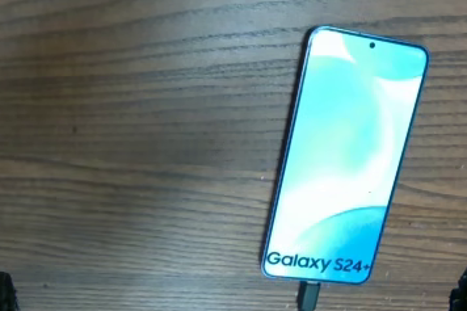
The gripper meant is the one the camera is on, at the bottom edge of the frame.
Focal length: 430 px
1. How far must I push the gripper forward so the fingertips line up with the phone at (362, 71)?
About 17.0 cm along the axis.
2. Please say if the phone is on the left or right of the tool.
Right, that's it.
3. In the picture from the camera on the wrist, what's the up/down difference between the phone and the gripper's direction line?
0.2 cm up.
